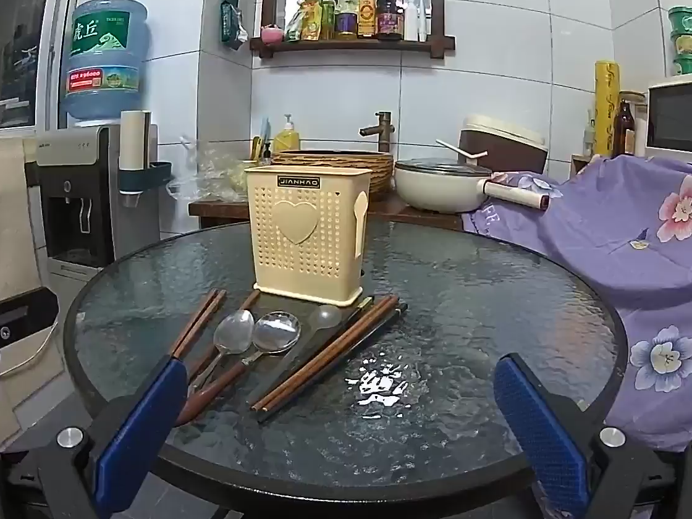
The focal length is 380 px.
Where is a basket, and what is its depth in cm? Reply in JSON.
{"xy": [380, 164], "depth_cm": 108.6}
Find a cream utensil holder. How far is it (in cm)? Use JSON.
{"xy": [305, 211], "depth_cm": 43.0}
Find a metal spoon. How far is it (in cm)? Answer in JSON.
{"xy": [233, 337], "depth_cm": 34.7}
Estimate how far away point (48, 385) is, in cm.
101.1
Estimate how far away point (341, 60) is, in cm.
133.5
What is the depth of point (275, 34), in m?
1.260
